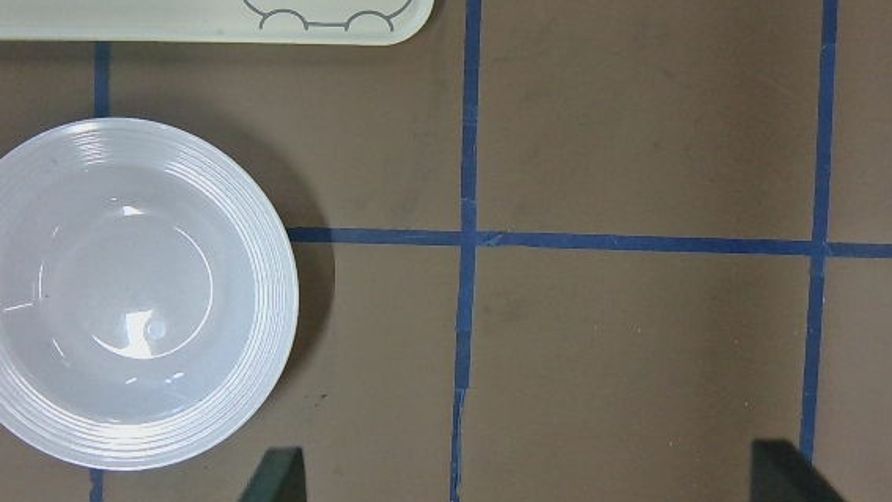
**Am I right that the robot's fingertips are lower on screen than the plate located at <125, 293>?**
yes

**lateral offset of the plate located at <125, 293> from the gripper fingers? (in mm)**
242 mm left

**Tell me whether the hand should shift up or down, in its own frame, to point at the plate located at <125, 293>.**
down

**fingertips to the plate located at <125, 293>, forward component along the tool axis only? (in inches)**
12.7 in

